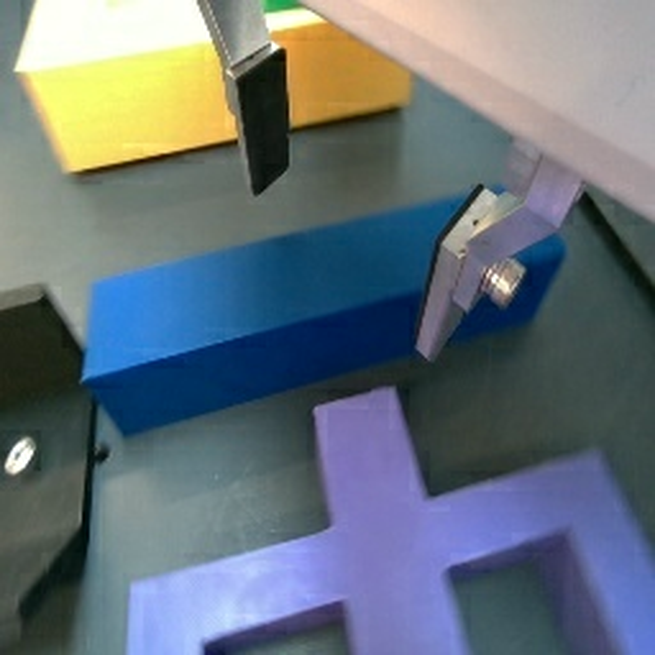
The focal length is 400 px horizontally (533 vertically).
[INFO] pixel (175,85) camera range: 23.4 centimeters
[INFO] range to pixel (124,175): 25.4 centimeters
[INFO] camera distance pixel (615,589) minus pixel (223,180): -13.3 centimeters
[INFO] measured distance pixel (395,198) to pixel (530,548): 16.1 centimeters
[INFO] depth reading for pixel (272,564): 12.0 centimeters
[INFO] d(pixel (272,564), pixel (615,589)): 10.2 centimeters
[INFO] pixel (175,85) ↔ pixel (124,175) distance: 5.6 centimeters
